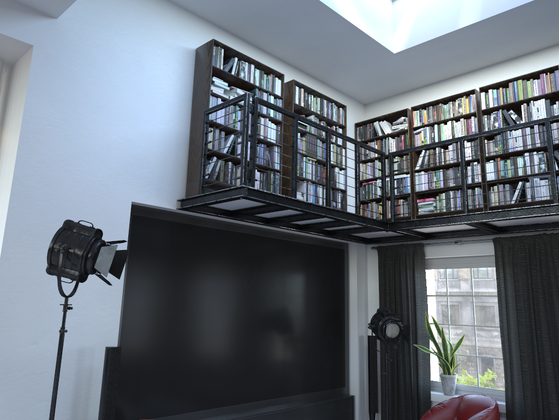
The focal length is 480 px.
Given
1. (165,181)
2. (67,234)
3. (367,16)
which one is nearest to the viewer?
(67,234)

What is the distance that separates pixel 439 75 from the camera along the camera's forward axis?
628 cm

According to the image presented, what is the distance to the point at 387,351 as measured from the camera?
20.1ft

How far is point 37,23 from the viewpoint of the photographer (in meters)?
3.90

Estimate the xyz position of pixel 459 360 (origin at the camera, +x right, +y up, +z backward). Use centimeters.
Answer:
(215, -202, -575)

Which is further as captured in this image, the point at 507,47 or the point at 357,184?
the point at 507,47

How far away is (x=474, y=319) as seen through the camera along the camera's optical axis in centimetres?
571

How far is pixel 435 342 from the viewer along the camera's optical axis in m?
5.69

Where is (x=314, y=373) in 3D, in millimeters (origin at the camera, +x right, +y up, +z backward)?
(424, -2195, -5824)

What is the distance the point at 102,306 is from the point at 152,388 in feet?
3.06

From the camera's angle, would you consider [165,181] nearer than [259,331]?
Yes

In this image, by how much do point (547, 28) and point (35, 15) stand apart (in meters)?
5.01

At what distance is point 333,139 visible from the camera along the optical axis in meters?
6.15

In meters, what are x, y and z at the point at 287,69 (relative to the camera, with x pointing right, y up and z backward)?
(0.11, 1.52, -6.09)

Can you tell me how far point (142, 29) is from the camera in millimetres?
4612

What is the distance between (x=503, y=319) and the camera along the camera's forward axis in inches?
208

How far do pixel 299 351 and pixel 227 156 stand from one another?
2.50 meters

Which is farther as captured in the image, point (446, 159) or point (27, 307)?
point (446, 159)

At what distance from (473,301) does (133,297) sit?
3907 millimetres

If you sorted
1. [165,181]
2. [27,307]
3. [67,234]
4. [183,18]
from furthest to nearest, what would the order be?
[183,18] > [165,181] > [27,307] > [67,234]

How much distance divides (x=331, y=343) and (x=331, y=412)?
787mm

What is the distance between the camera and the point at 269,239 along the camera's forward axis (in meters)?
5.60

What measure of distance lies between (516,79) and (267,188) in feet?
10.2
